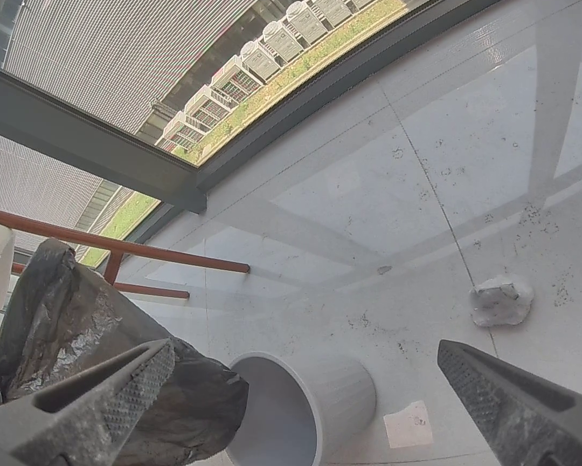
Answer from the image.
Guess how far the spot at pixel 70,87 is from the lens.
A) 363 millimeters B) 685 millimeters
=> B
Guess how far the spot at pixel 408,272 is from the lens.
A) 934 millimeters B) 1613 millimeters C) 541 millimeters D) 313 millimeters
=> C
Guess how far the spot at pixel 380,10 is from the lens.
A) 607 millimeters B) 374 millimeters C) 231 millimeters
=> A
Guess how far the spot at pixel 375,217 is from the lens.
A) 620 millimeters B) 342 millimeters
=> A
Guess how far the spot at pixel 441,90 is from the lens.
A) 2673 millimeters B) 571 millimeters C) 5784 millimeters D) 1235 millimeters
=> B
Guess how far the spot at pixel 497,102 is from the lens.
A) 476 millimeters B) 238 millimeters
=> A
